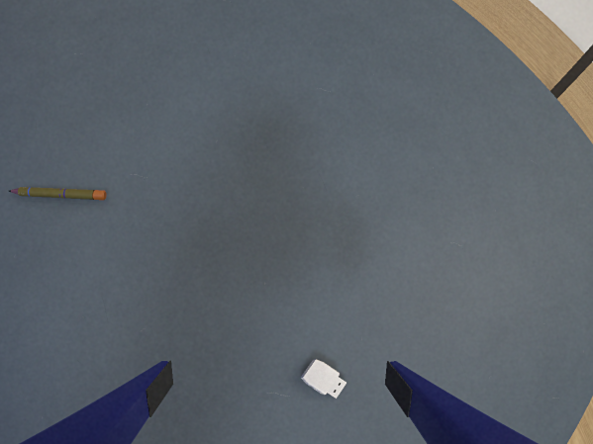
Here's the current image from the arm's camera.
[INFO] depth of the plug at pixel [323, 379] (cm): 22.1
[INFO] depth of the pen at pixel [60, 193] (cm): 23.9
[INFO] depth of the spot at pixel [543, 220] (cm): 33.9
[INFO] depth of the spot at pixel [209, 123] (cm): 30.1
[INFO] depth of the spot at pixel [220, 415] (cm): 20.7
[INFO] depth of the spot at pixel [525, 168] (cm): 36.7
